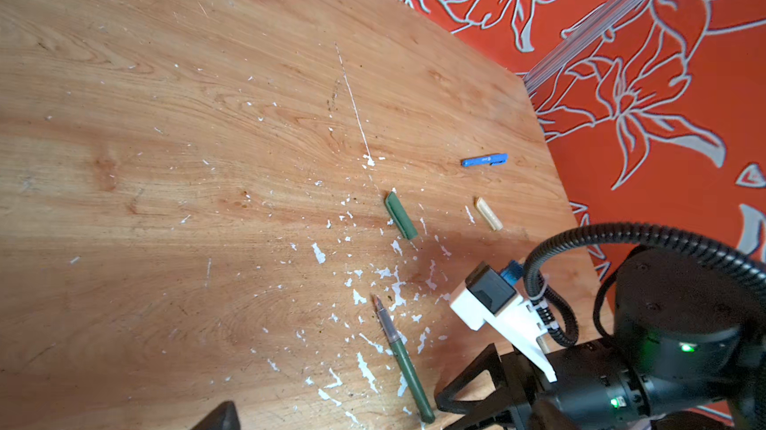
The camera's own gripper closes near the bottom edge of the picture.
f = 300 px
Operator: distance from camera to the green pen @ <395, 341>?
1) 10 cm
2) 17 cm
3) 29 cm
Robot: 3)
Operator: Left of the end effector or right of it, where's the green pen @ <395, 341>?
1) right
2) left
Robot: 1)
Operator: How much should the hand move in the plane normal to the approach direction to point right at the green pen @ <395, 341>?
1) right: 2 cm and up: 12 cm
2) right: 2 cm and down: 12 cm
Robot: 2)
